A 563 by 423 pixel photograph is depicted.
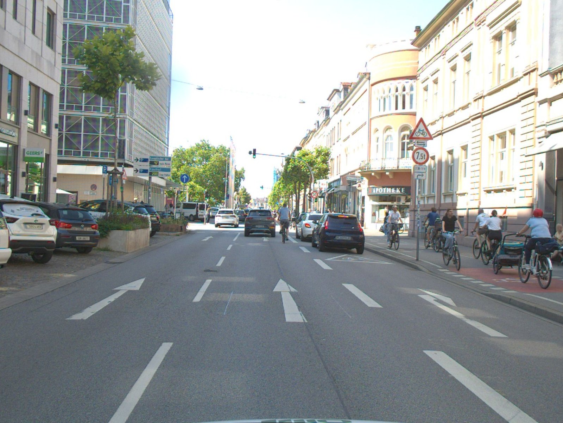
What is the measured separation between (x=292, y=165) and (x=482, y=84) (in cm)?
3128

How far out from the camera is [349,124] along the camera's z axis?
65094mm

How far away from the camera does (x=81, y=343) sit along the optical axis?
255 inches

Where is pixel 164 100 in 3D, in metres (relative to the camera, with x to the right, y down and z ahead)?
(-15.68, -14.12, 76.13)

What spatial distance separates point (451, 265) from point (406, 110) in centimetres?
3355

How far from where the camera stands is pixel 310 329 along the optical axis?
750cm

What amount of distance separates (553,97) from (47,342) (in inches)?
749

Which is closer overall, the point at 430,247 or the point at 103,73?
the point at 103,73

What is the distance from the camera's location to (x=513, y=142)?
77.3 feet

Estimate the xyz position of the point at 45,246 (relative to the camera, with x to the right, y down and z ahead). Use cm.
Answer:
(-582, 83, 1395)

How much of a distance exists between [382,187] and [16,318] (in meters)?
44.3

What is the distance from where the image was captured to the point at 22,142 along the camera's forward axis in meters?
31.6

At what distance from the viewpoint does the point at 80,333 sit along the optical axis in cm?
696

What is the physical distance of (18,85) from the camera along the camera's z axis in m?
31.3

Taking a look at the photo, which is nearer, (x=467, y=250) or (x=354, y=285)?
(x=354, y=285)

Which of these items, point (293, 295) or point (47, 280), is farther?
point (47, 280)

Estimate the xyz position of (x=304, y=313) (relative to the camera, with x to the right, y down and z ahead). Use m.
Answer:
(0.35, 1.48, 8.62)

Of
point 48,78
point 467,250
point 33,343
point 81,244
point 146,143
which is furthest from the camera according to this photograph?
point 146,143

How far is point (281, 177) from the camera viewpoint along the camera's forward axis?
7996cm

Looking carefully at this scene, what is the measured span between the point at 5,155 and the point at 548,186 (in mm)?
27569

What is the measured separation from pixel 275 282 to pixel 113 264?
5.96m

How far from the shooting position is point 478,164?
2656 cm

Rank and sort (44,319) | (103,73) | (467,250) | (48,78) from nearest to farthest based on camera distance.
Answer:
(44,319) → (103,73) → (467,250) → (48,78)
